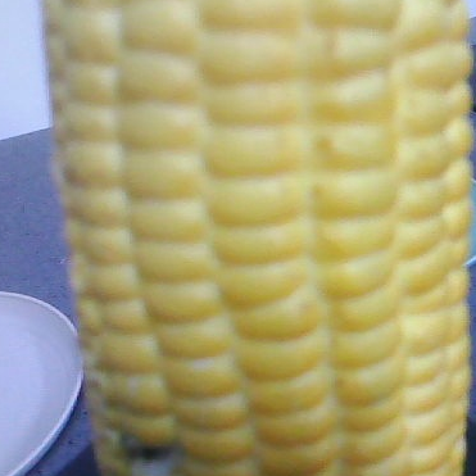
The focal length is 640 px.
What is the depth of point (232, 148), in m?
0.06
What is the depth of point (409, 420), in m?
0.07
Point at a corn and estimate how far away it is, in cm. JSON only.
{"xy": [263, 141], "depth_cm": 6.0}
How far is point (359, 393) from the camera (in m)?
0.07
